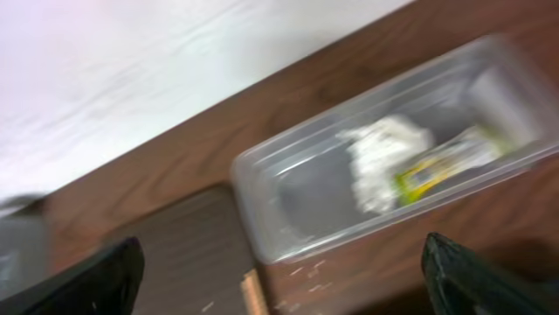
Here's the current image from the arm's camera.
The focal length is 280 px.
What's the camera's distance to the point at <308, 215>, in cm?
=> The point at <308, 215> sits about 39.8 centimeters away.
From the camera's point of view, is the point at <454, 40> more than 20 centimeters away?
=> Yes
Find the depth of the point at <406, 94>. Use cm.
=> The depth is 35.4 centimeters.
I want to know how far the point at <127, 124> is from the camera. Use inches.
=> Around 18.8 inches.
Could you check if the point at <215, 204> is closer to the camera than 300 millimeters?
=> No
